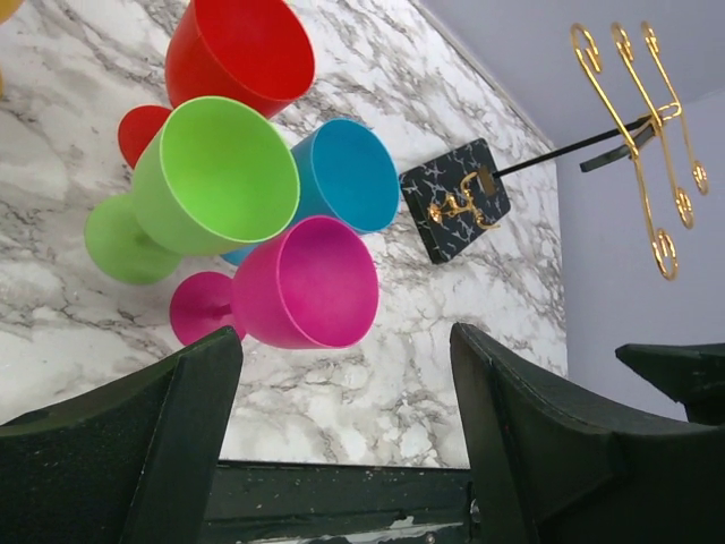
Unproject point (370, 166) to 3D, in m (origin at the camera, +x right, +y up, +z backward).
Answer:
(0.003, 0.086, -0.341)

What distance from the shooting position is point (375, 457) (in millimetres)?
496

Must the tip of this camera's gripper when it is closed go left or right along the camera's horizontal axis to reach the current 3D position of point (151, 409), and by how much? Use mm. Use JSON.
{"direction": "left", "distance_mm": 35}

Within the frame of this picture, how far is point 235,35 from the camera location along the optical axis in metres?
0.301

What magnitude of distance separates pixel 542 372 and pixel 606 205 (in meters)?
1.015

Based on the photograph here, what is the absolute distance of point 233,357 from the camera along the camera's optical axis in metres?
0.141

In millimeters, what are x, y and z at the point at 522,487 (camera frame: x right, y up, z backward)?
(30, -41, -86)

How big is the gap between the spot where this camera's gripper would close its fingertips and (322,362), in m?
0.328

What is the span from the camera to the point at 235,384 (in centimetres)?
14.3

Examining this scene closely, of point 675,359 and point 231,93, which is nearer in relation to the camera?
point 231,93

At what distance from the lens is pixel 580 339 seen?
0.921m

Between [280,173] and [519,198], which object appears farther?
[519,198]

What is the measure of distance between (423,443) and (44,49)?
54.2 centimetres

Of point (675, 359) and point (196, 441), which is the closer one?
point (196, 441)

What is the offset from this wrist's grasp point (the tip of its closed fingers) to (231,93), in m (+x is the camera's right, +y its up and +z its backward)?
(-0.072, 0.127, -0.111)

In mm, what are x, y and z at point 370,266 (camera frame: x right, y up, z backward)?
(3, 8, -308)

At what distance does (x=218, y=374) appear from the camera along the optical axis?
12.6cm

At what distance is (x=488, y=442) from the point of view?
108 mm

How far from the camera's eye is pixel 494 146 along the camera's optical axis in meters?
0.842

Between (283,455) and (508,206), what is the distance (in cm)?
58.2

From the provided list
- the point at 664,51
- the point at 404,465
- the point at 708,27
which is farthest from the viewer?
the point at 664,51

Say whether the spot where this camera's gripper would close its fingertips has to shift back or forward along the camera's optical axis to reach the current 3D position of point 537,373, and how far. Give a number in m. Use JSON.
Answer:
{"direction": "back", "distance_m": 0.051}

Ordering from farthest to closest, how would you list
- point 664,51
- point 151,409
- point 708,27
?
point 664,51 > point 708,27 > point 151,409

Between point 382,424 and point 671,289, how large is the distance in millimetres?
658

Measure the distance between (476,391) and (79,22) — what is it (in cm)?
42.7

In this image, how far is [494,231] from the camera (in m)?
0.780

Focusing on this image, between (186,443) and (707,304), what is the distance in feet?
3.082
